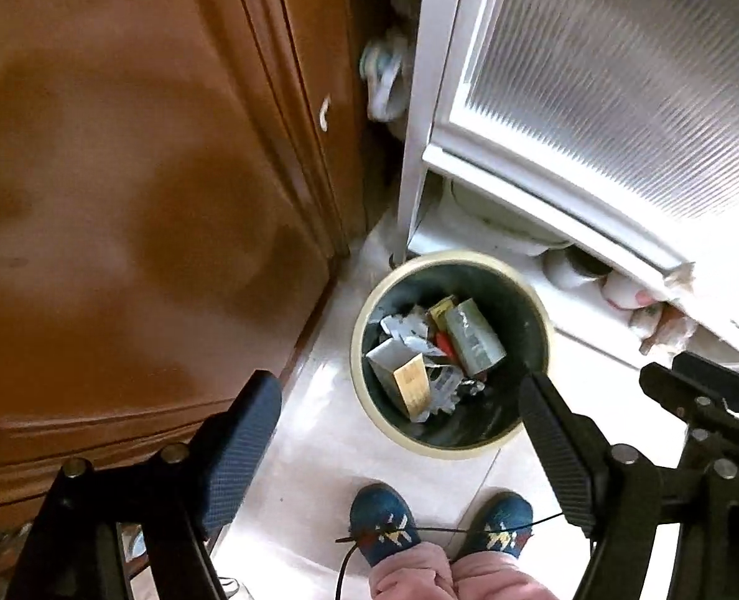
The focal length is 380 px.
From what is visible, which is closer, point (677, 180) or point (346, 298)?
point (677, 180)

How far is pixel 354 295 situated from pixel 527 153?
48.3 centimetres

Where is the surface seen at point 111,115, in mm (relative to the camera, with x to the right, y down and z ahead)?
(-86, -57, 93)

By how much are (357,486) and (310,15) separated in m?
0.667

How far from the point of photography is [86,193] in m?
0.101

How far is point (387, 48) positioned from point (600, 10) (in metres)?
0.157

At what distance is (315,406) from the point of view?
0.646 meters

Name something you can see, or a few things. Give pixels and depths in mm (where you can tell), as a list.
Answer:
- round trash bin (537, 337)
- white-framed ribbed glass door (662, 66)
- brown wooden door (102, 160): 101 mm

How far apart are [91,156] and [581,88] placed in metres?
0.215

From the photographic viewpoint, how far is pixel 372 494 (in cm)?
59.4

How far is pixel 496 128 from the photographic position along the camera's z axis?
0.710 ft

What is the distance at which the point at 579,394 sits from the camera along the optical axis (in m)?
0.626

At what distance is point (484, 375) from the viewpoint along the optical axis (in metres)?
0.560

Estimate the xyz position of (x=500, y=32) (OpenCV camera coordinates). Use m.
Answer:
(0.062, -0.130, 0.146)

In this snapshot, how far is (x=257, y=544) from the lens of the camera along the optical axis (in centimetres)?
59.9

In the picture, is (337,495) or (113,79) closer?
(113,79)

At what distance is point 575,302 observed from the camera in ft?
1.685

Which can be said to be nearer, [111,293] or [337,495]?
[111,293]
